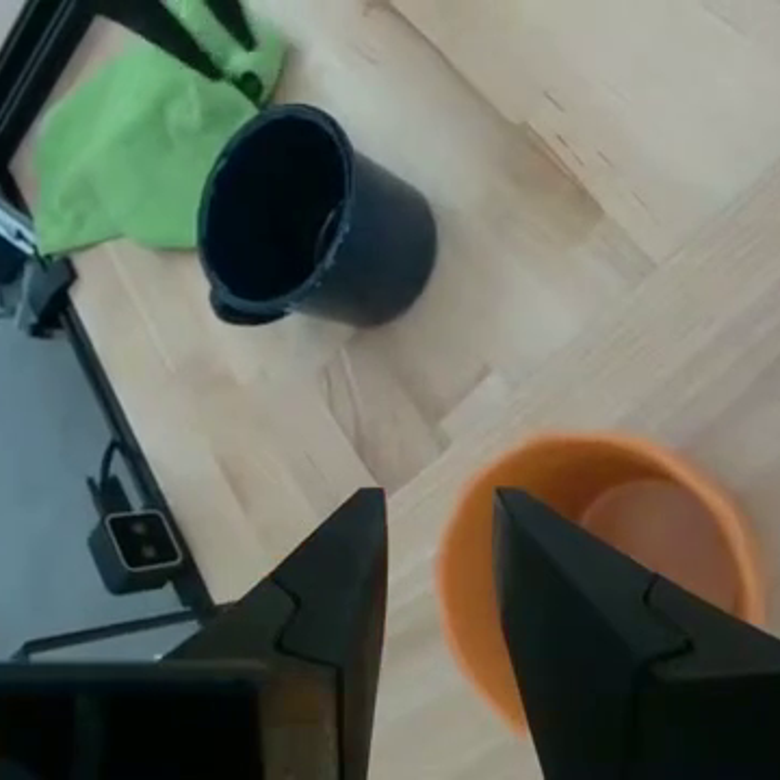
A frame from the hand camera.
Operator: Would pushing the black mug at (280, 193) toward the gripper mean moving it leftward in the camera's view?
A: no
B: yes
Robot: A
Operator: In the camera's view, shifting the gripper which way, right or left, would narrow the sideways gap to the orange mug at (687, 538)?
A: right
B: left
Robot: A
Operator: Interpolating halfway from the orange mug at (687, 538) toward the black mug at (280, 193), is the new point to the left or right of where you started?
A: right
B: left
Robot: B
Operator: With a dark bar growing down from the image's top, would the black mug at (280, 193) stay uncovered longer than the orange mug at (687, 538)?
A: no
B: yes
Robot: A
